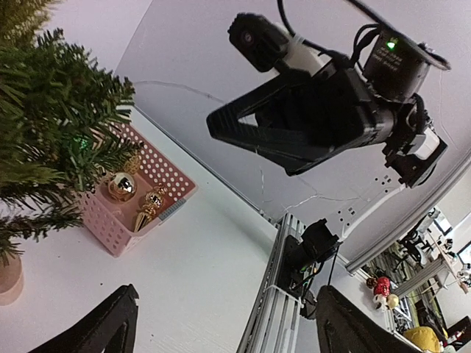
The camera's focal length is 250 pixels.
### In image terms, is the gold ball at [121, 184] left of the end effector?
Yes

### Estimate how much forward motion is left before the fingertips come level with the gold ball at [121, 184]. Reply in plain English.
I'd say 0.314 m.

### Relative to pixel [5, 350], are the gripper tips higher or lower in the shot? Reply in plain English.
In the shot, the gripper tips appear higher than pixel [5, 350].

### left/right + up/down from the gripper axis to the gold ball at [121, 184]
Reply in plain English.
The gripper should go 0.195 m left and 0.114 m down.

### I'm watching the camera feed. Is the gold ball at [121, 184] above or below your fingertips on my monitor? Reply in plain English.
The gold ball at [121, 184] appears above the fingertips in the camera image.

